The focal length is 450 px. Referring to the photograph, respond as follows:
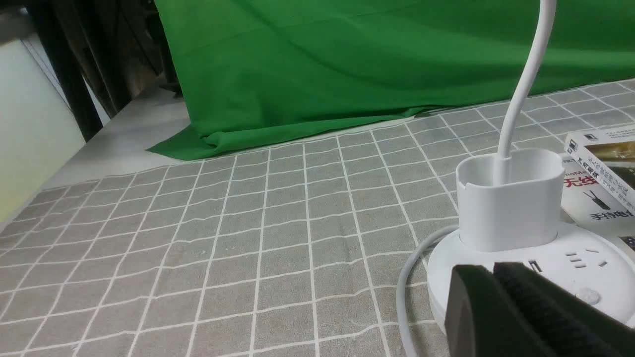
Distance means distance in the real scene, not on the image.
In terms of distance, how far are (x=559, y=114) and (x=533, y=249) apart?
0.982ft

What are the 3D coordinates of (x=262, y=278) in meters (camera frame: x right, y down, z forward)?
(-0.049, 0.081, 0.385)

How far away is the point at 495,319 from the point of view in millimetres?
92

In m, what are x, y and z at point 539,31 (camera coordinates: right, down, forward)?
(0.134, -0.093, 0.275)

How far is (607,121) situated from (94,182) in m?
0.654

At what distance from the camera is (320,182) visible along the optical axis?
512 millimetres

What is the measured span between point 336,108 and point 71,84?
28.51 inches

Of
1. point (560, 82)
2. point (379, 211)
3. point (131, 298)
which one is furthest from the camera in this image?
point (560, 82)

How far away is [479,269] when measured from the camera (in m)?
0.110

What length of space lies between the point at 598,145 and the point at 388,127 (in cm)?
26.1

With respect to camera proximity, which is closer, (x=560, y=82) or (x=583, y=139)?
(x=583, y=139)

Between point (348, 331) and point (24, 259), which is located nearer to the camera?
point (348, 331)

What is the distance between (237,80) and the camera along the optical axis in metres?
0.627

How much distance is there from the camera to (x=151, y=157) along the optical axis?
26.18 inches

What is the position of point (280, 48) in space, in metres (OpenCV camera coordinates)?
(-0.053, -0.182, 0.604)

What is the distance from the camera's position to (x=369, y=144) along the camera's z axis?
574 mm

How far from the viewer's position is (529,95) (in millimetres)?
613

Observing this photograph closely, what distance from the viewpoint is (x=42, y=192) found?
0.631 metres

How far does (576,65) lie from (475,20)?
5.99 inches

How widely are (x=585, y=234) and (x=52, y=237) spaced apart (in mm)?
530

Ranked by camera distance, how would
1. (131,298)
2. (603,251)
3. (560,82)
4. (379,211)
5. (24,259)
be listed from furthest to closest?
(560,82)
(24,259)
(379,211)
(131,298)
(603,251)

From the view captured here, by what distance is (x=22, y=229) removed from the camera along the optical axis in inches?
21.39

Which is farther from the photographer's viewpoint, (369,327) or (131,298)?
(131,298)
